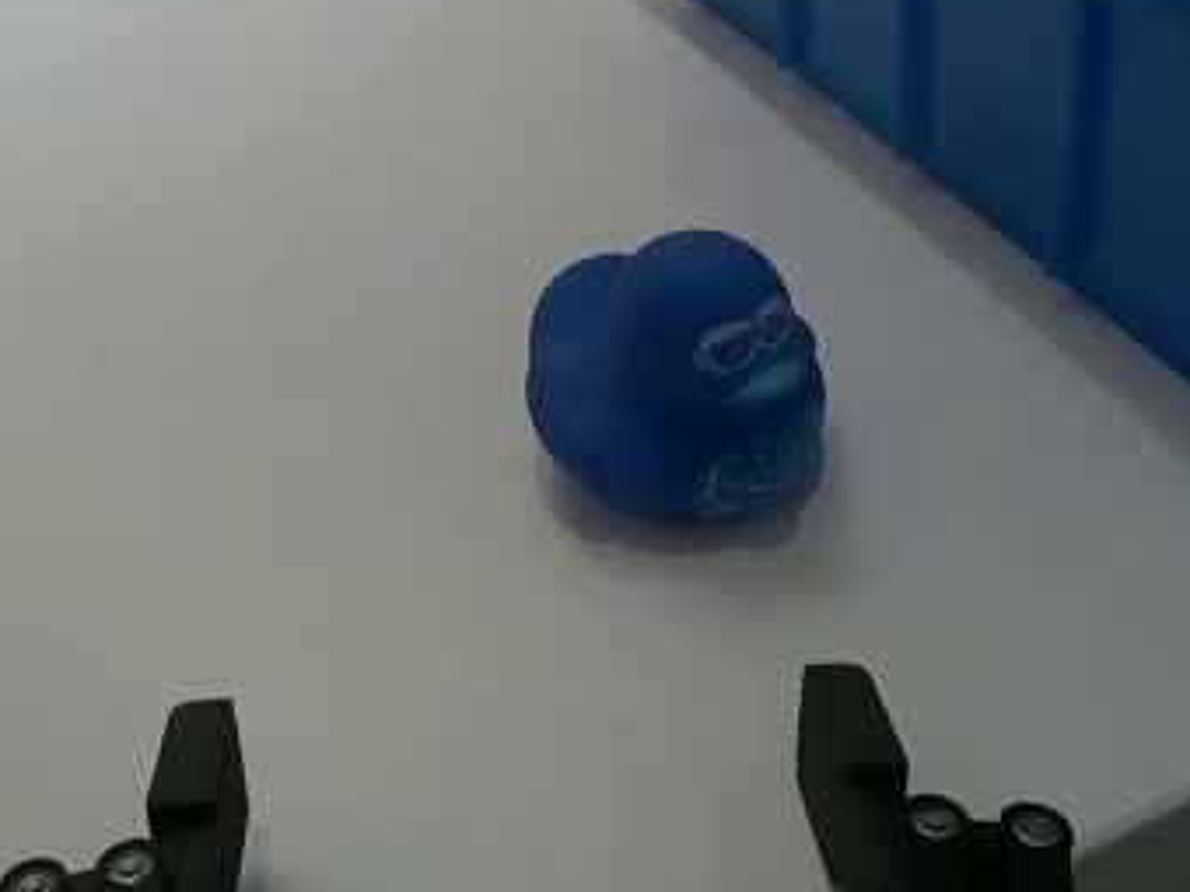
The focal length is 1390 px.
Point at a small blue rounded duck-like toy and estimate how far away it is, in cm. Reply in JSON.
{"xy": [687, 383], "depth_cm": 19.6}
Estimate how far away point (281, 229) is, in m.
0.307
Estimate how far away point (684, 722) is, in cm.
19.0
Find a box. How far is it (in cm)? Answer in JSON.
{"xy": [1072, 117], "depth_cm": 22.0}
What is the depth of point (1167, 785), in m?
0.169
